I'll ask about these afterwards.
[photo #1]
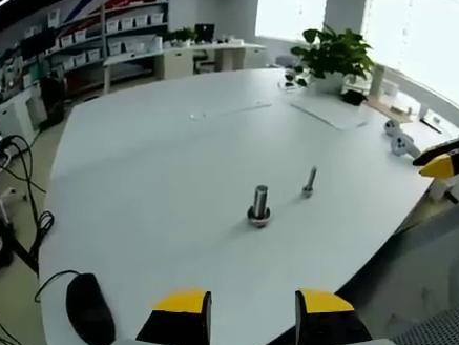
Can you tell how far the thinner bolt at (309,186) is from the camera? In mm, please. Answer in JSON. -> {"answer_mm": 387}
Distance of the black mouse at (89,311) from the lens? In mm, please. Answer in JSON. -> {"answer_mm": 200}
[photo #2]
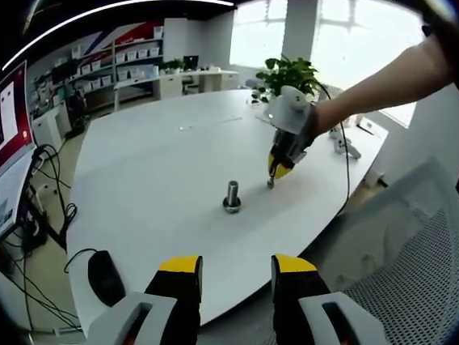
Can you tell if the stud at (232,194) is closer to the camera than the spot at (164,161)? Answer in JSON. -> {"answer": true}
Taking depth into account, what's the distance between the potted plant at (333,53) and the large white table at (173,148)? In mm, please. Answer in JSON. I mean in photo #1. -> {"answer_mm": 850}
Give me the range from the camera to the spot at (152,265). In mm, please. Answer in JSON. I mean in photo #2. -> {"answer_mm": 239}
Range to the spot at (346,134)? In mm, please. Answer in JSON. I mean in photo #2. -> {"answer_mm": 811}
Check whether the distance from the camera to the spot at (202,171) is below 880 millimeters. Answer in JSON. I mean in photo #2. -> {"answer": true}
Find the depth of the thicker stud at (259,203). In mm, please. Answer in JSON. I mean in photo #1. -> {"answer_mm": 316}
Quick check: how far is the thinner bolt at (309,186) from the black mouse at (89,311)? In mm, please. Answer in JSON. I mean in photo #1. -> {"answer_mm": 404}
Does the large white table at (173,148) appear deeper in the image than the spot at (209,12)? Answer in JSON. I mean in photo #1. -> {"answer": false}
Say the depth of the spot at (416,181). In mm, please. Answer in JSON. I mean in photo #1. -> {"answer_mm": 445}
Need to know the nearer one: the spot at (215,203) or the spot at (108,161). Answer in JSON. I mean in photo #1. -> {"answer": "spot at (215,203)"}
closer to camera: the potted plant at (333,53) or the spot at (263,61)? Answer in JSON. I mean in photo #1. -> {"answer": "potted plant at (333,53)"}
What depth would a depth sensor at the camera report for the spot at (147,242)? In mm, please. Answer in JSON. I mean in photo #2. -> {"answer_mm": 274}
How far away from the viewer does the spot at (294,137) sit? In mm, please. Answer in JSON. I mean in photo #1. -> {"answer_mm": 584}
